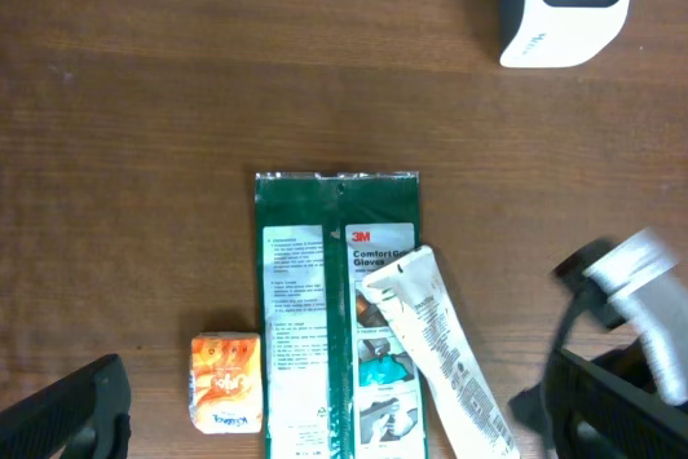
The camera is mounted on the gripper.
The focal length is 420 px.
Input: To get to the white scanner in this view, which way must the white tube slide, left or right? Answer in JSON.
Output: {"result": "right"}
Input: Determine whether a 70 centimetres forward translation of the gripper moves the fingertips beyond the point level with the white scanner. Answer in JSON.
Output: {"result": true}
Input: Compared with the white scanner, is the white tube down or up in the picture? Answer in JSON.
Output: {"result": "down"}
